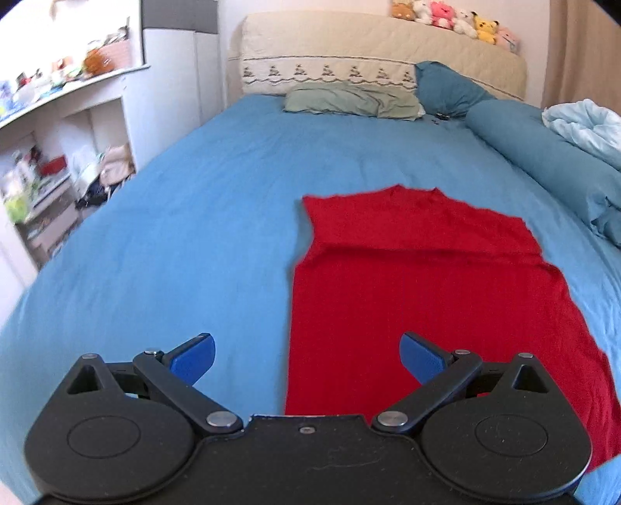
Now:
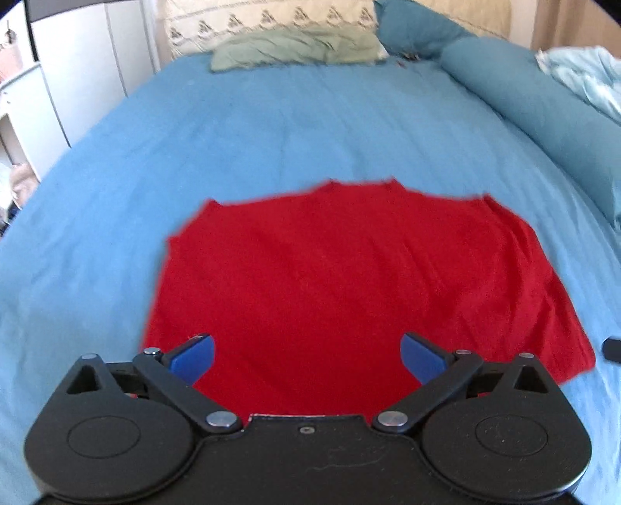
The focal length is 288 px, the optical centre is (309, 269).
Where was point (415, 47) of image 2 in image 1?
[446, 108]
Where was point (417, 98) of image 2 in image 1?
[448, 147]
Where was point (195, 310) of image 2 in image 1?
[326, 231]
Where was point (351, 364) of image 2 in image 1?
[422, 260]
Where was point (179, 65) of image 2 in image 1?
[252, 101]
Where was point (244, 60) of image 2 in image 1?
[313, 105]
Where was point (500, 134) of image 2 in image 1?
[508, 173]
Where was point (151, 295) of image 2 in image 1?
[289, 224]
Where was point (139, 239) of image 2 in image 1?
[271, 199]
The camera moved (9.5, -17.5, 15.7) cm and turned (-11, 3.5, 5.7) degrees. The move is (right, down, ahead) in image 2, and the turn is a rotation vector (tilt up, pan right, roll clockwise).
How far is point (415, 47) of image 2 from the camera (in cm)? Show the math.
In image 1: (446, 108)
Lens distortion: too large to triangulate
Depth by eye ≈ 89.4 cm
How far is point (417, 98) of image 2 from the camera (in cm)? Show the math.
In image 1: (448, 147)
Lens distortion: too large to triangulate
Depth by eye ≈ 59.8 cm
